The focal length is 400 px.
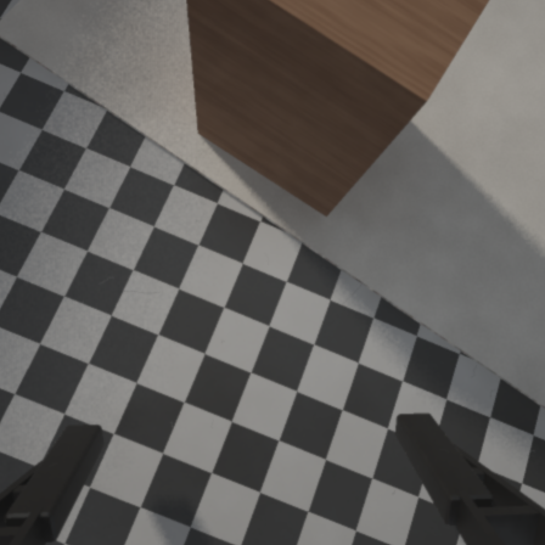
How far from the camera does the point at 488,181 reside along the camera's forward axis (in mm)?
156

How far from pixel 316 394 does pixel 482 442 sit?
6.0 cm

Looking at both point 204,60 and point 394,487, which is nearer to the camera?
point 204,60

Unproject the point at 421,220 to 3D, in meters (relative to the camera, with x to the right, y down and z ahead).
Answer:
(0.055, -0.019, 0.150)

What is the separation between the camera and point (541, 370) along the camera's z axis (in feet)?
0.478

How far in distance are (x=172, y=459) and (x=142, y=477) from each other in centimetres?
1.0

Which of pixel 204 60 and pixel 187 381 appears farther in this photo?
pixel 187 381

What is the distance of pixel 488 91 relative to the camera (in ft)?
0.537

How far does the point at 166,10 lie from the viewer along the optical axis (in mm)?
150

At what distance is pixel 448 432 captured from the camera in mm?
139

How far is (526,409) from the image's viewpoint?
14.4 cm

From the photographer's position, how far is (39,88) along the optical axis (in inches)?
5.52

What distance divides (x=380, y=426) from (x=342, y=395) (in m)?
0.016

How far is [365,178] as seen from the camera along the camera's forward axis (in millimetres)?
149

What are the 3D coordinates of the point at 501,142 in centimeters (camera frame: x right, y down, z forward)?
(8.9, -5.1, 16.0)

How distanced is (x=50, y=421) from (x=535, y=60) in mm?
227
